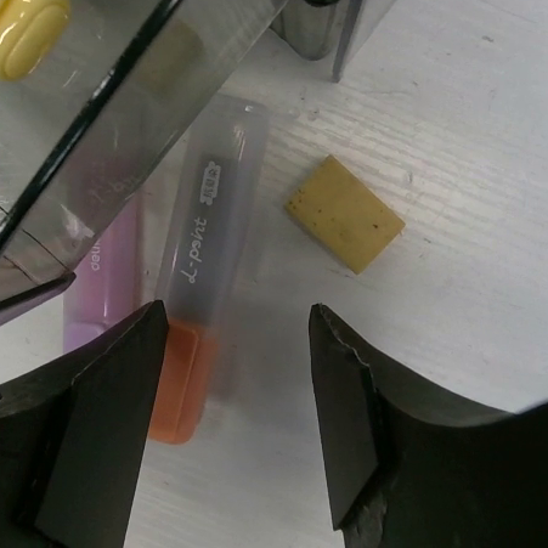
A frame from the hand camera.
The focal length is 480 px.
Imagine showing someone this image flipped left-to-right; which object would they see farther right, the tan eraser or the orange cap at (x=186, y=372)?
the orange cap
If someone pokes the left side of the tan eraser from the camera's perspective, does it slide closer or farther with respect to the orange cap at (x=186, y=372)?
farther
